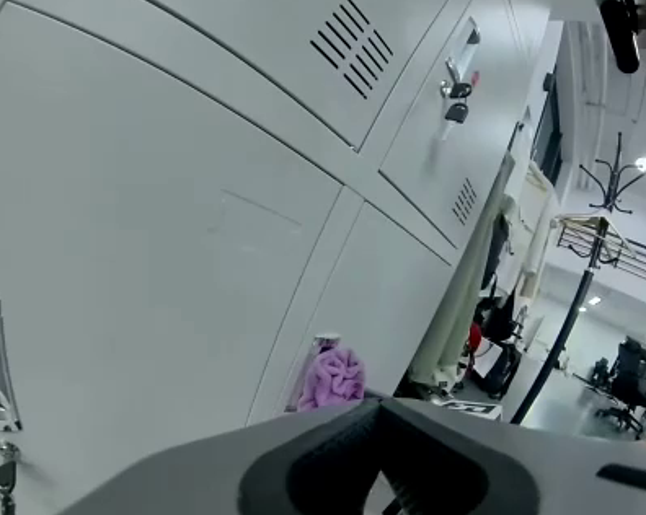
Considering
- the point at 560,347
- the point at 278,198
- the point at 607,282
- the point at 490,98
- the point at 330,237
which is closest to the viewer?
the point at 278,198

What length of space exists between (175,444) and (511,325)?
2.089 meters

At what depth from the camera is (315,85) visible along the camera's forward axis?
0.165 meters

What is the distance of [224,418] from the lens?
0.209 meters

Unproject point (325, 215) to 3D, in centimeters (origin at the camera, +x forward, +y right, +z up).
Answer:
(21.0, 0.2, 3.5)

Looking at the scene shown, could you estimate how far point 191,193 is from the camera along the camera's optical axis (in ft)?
0.480

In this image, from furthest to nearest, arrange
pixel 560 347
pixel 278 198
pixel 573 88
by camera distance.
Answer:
pixel 573 88 → pixel 560 347 → pixel 278 198

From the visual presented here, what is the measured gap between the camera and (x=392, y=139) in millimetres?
224

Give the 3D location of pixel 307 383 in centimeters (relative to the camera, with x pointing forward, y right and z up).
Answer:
(25.1, -2.1, -13.7)

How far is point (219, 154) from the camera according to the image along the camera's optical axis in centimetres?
14.8

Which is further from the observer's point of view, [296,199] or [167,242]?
[296,199]

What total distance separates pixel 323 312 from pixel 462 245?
30.6cm

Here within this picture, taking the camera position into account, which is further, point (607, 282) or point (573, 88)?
point (607, 282)

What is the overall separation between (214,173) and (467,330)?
0.947m

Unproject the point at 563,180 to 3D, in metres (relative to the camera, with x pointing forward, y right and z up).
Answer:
(3.502, 4.786, 1.779)

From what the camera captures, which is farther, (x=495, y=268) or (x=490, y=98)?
(x=495, y=268)

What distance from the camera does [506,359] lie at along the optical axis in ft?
4.726

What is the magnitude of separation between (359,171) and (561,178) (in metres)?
6.043

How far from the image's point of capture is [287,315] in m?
0.219

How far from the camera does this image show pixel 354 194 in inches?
8.69

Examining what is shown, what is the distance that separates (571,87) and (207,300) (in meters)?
4.984

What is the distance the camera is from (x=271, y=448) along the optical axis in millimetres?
64

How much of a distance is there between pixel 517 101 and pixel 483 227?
0.511m
